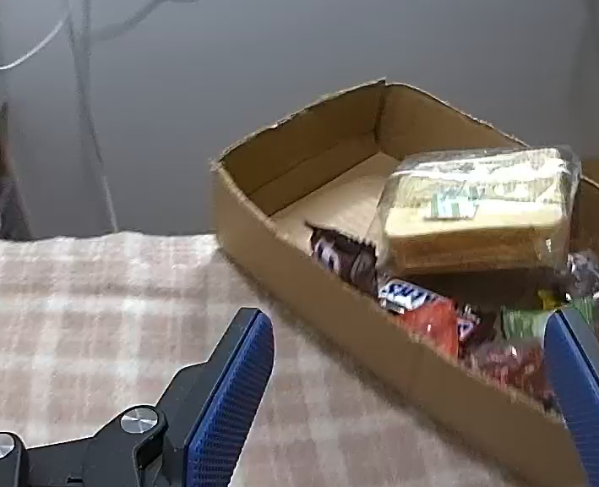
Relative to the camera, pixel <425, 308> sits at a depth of 25.4cm.
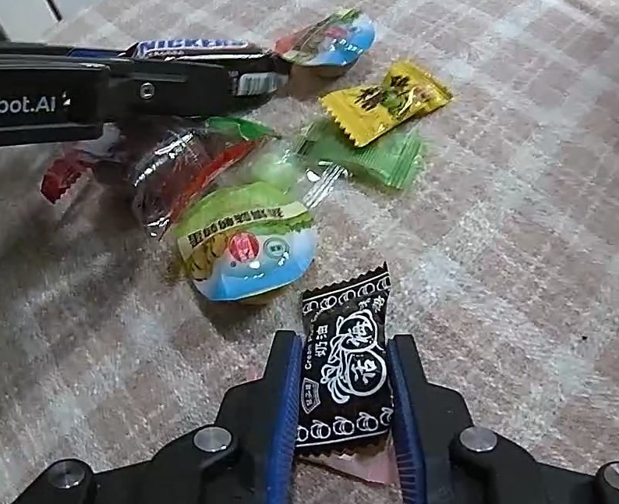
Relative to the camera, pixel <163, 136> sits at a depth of 15.3cm.
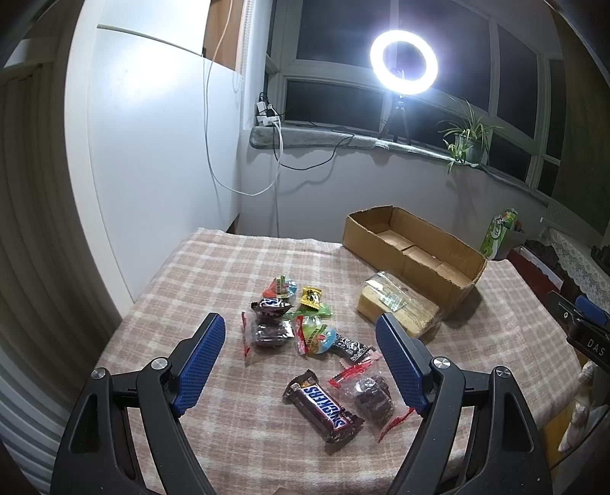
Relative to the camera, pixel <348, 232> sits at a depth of 43.9cm.
